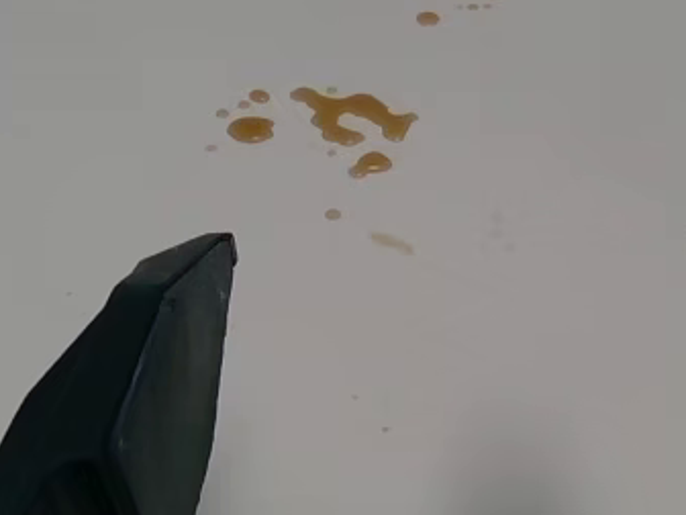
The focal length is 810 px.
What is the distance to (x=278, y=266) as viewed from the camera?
225 mm

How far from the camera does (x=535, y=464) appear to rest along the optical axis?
0.183 m

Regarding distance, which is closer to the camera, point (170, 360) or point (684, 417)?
point (170, 360)

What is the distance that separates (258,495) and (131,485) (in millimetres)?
99

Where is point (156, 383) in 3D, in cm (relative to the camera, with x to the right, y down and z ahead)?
(-2.1, 1.4, 9.2)

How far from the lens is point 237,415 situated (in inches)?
7.50

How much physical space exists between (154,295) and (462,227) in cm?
15.4

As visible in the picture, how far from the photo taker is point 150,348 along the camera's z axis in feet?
0.298

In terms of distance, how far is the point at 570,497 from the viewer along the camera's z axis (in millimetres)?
177

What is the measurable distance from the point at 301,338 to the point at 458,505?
0.058 meters

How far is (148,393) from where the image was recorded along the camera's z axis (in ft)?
0.291

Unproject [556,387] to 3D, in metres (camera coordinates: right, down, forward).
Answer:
(0.053, 0.032, 0.198)

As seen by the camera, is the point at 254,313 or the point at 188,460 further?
the point at 254,313

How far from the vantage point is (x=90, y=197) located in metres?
0.240

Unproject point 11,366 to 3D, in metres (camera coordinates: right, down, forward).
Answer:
(-0.077, 0.025, 0.196)

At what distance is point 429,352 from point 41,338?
0.095m

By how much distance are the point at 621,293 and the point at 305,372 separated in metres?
0.092

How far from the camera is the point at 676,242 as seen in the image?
23.8cm

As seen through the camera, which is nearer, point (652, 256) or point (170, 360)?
point (170, 360)

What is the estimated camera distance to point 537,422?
19.1cm

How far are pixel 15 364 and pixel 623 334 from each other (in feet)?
0.501
